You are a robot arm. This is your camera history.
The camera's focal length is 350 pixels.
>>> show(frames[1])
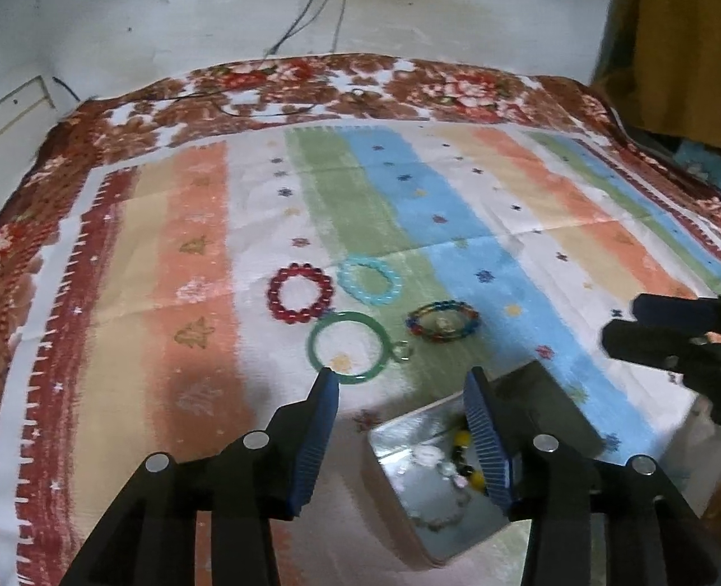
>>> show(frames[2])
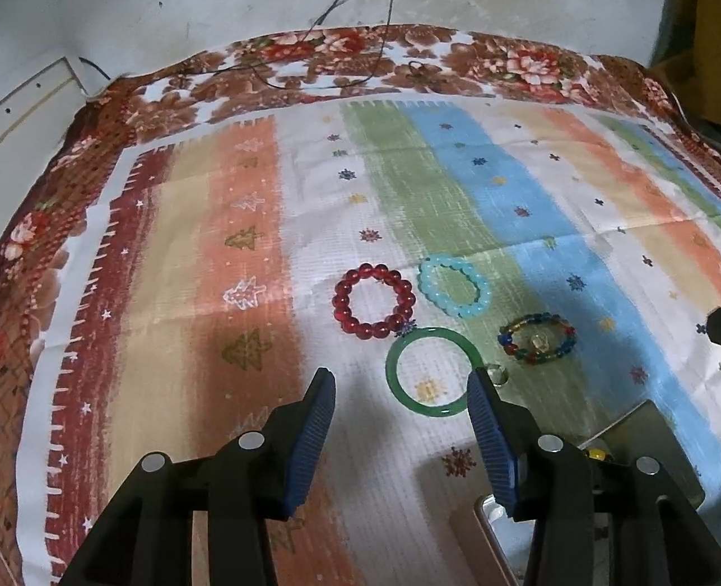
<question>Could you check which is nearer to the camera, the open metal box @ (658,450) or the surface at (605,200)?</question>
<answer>The open metal box @ (658,450).</answer>
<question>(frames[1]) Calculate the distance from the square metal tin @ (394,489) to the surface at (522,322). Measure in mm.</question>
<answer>249 millimeters.</answer>
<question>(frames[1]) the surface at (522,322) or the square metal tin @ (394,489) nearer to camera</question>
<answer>The square metal tin @ (394,489).</answer>
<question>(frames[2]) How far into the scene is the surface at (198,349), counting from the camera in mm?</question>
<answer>269 millimeters.</answer>
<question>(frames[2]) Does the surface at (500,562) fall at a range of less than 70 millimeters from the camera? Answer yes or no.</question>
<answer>No.</answer>
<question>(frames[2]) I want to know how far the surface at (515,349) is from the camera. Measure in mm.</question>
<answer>265 millimeters.</answer>
